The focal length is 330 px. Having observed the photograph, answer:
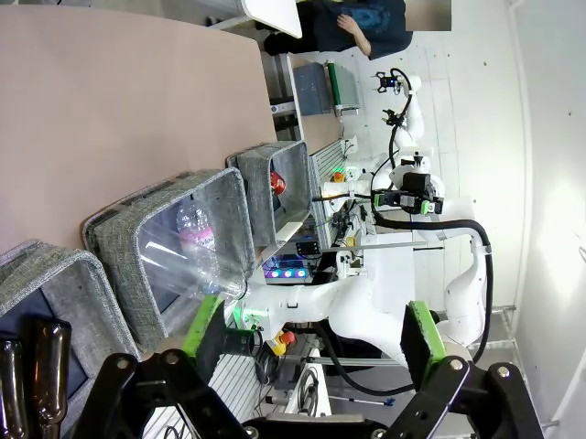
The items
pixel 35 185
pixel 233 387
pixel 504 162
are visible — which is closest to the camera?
pixel 35 185

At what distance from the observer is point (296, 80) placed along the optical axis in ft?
5.730

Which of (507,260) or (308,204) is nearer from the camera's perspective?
(308,204)

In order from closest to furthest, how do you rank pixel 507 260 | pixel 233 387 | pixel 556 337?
pixel 233 387, pixel 556 337, pixel 507 260

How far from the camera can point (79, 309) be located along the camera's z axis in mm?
328

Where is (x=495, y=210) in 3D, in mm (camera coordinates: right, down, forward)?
(2350, -157, 3368)

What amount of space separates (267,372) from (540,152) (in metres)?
3.378

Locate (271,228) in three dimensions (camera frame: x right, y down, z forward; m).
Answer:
(-0.050, 0.009, 0.758)

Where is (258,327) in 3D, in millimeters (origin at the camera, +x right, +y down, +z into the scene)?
(-108, 323, 1000)

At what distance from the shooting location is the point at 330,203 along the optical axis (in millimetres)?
2079

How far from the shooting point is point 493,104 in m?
2.945

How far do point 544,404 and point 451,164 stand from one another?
2970 mm

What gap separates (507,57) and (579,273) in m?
2.301

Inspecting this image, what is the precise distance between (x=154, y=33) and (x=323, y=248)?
1.696 metres

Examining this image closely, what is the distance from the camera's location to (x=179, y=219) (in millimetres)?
570

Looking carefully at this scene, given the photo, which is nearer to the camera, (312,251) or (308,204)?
(308,204)

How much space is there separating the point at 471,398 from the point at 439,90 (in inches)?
144.80

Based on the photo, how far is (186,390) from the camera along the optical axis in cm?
9.2

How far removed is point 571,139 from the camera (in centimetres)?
209.8

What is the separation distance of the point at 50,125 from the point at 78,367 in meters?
0.312

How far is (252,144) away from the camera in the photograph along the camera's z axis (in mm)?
864

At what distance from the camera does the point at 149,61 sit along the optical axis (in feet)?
1.643

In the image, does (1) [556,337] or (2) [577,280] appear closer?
(2) [577,280]
